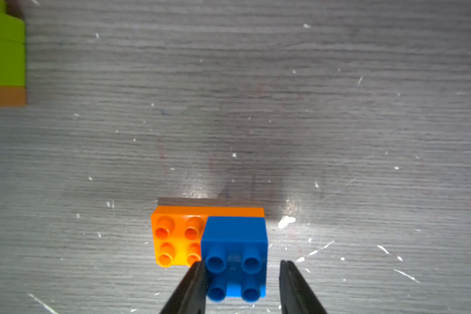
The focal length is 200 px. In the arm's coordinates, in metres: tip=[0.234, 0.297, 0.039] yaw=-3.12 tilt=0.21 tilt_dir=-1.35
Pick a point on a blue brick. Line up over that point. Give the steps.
Blue brick: pixel (235, 232)
Spot straight below the gripper: (251, 269)
Error right in the picture ~ -0.008 m
Error up in the picture ~ 0.018 m
Picture right, in the arm's axes = (cos(yaw), sin(yaw)) = (cos(-3.12), sin(-3.12)) = (-1.000, -0.022)
Picture up, in the arm's axes = (-sin(yaw), cos(yaw)) = (0.022, -1.000)
Move = error right * picture right + error up * picture up = -0.008 * (-1.000, -0.022) + 0.018 * (0.022, -1.000) = (0.008, -0.018) m
New position = tip + move = (0.234, 0.297) + (0.008, -0.018) = (0.242, 0.279) m
Distance to move = sqrt(0.008**2 + (-0.018)**2) = 0.01970 m
Lined up before the move (within 0.02 m)? 0.01970 < 0.02, so yes
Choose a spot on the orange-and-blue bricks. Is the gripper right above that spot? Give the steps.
Orange-and-blue bricks: pixel (209, 241)
Spot straight below the gripper: (251, 269)
Error right in the picture ~ -0.018 m
Error up in the picture ~ 0.017 m
Picture right, in the arm's axes = (cos(yaw), sin(yaw)) = (cos(-3.12), sin(-3.12)) = (-1.000, -0.022)
Picture up, in the arm's axes = (-sin(yaw), cos(yaw)) = (0.022, -1.000)
Move = error right * picture right + error up * picture up = -0.018 * (-1.000, -0.022) + 0.017 * (0.022, -1.000) = (0.018, -0.017) m
New position = tip + move = (0.234, 0.297) + (0.018, -0.017) = (0.252, 0.280) m
Distance to move = sqrt(0.018**2 + (-0.017)**2) = 0.025 m
Lined up (within 0.02 m)? 0.025 >= 0.02, so no
